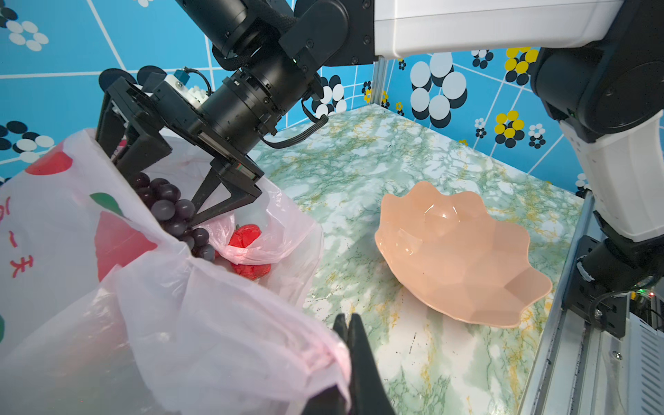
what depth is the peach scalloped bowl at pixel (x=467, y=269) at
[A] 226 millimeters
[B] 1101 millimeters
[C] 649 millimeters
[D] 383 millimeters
[D]
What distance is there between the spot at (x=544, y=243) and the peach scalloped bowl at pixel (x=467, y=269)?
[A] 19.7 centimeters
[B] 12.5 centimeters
[A]
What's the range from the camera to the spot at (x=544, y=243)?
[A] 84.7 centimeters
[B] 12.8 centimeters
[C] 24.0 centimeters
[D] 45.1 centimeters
[D]
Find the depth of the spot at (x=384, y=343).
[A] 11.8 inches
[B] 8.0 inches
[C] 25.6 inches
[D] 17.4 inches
[A]
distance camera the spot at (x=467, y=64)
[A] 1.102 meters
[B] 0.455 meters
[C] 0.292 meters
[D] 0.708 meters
[D]
